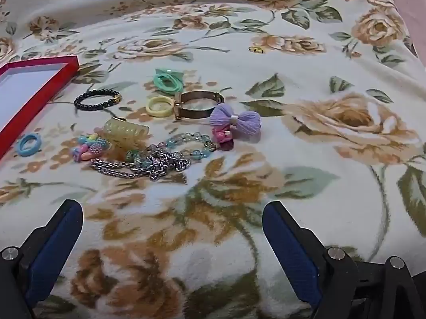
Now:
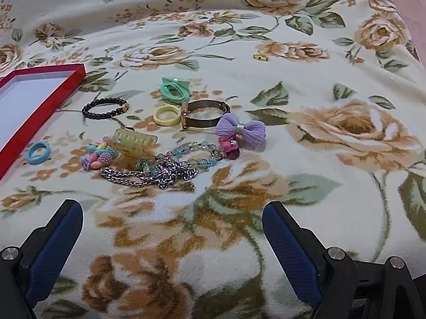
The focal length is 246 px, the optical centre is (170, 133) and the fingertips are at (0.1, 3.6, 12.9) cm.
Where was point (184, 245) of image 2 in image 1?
[175, 239]
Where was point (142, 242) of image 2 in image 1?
[131, 235]
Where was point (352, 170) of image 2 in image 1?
[349, 163]
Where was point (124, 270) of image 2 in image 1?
[113, 264]
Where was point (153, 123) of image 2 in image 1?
[145, 114]
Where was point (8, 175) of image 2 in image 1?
out of view
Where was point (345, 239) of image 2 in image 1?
[342, 234]
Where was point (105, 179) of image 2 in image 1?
[95, 170]
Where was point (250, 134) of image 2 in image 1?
[244, 125]
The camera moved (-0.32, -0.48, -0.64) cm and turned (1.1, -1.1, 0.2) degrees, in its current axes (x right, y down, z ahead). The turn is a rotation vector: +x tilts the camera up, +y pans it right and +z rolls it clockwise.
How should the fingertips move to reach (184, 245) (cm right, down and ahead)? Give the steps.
In image 1: (175, 239)
Lens distortion: too large to triangulate
Estimated depth ≈ 16.7 cm
Right of the camera ≈ 1.0 cm
Down from the camera ≈ 8.2 cm
From the fingertips = (right, down, depth) - fingertips = (1.0, 8.2, 16.7) - (0.1, 3.6, 12.9) = (0.9, 4.6, 3.8) cm
Between the fingers? no
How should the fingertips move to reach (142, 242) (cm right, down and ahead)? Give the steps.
In image 1: (131, 235)
Lens distortion: too large to triangulate
Estimated depth ≈ 17.1 cm
Right of the camera ≈ -2.1 cm
Down from the camera ≈ 8.2 cm
From the fingertips = (right, down, depth) - fingertips = (-2.1, 8.2, 17.1) - (0.1, 3.6, 12.9) = (-2.2, 4.6, 4.2) cm
Between the fingers? no
